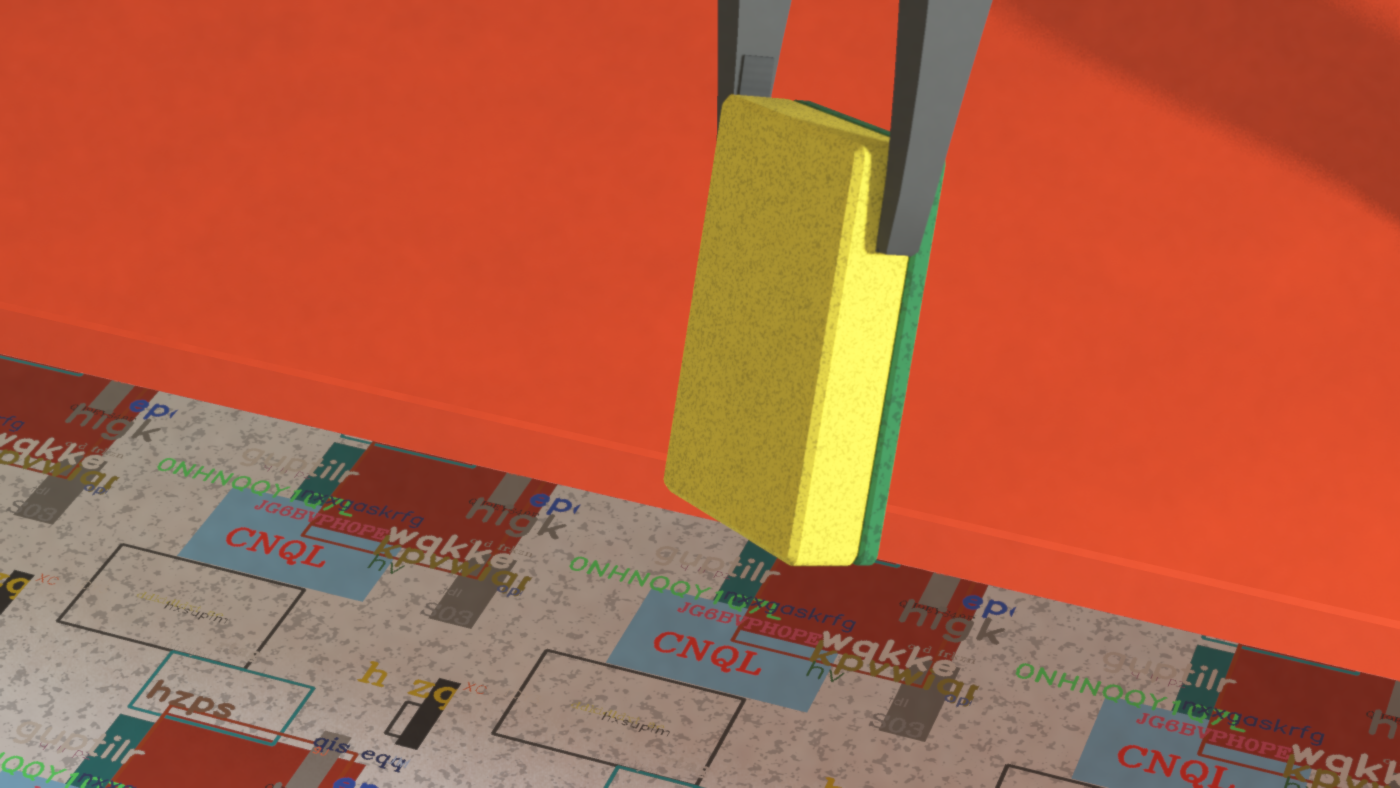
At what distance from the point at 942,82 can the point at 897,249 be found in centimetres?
4.5

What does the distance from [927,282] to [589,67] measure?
228 millimetres

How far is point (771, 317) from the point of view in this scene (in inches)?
34.34

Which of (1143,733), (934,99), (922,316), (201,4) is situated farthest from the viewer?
(1143,733)

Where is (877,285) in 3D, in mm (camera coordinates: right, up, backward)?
(46, 28, -850)

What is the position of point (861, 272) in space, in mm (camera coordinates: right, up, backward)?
(42, 31, -847)

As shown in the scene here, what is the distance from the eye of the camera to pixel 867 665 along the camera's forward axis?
2.246m

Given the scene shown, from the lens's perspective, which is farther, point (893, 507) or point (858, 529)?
point (893, 507)

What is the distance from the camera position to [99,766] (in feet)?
7.081

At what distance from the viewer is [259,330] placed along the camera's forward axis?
133.1cm

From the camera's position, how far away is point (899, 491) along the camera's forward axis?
1246 millimetres

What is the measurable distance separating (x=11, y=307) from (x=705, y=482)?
0.531 metres

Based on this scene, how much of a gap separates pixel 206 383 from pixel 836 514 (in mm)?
522

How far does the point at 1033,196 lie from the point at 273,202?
327mm

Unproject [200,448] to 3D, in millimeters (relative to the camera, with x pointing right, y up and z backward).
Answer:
(-371, -40, -2444)

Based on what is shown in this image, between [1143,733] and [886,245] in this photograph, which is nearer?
[886,245]

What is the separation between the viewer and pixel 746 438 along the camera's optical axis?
2.893ft

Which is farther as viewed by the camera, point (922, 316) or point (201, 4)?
point (201, 4)

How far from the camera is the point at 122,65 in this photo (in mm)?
1505

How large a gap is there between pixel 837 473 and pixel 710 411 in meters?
0.053

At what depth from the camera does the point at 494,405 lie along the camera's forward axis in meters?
1.290

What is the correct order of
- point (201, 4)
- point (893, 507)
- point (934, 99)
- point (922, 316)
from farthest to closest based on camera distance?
point (201, 4) → point (922, 316) → point (893, 507) → point (934, 99)

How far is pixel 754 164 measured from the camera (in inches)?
34.71
